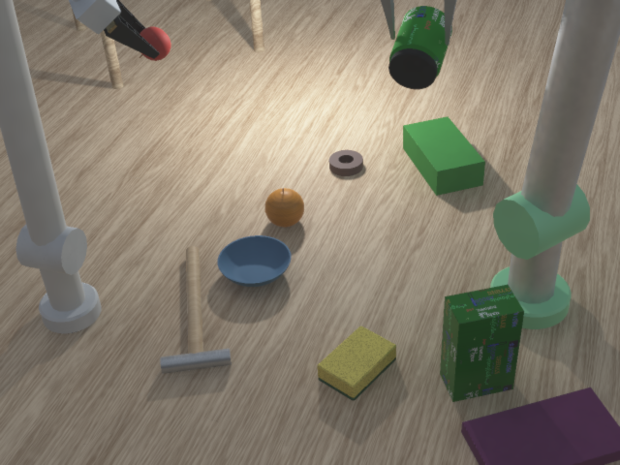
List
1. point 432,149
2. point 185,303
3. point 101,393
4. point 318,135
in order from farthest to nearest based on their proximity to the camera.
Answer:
point 318,135 → point 432,149 → point 185,303 → point 101,393

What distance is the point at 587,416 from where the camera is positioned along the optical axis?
4.097ft

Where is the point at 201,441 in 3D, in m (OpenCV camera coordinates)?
(-0.160, 0.307, 1.277)

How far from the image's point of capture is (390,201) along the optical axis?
1.715 meters

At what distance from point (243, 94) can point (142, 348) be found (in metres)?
0.842

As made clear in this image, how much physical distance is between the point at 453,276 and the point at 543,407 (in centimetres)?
33.3

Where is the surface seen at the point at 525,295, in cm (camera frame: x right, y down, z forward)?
(35.1, 10.3, 141.4)

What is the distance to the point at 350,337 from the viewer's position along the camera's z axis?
1382mm

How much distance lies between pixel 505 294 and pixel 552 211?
15.2 centimetres

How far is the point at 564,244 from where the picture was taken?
1587mm

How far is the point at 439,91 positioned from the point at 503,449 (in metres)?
1.052

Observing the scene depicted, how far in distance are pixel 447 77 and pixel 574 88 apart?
38.21 inches

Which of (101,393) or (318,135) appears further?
(318,135)

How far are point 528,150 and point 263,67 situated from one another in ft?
2.361

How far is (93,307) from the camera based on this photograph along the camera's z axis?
1471 millimetres

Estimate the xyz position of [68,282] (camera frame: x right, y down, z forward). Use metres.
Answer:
(-0.398, 0.082, 1.429)

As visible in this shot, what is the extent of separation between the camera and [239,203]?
5.694 feet

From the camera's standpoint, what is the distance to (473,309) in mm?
1229

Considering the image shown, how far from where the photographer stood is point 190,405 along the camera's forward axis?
1332mm

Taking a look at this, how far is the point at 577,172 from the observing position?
1.261 m

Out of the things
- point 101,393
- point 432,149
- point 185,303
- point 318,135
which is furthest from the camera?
point 318,135

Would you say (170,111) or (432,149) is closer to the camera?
(432,149)

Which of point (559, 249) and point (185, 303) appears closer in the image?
point (559, 249)
